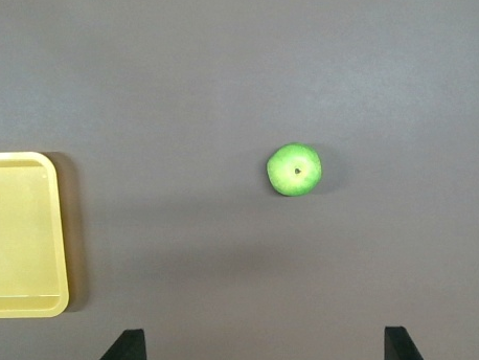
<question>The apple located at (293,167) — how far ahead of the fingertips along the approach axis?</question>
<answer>40.4 centimetres</answer>
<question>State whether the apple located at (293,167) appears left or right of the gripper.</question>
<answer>right</answer>
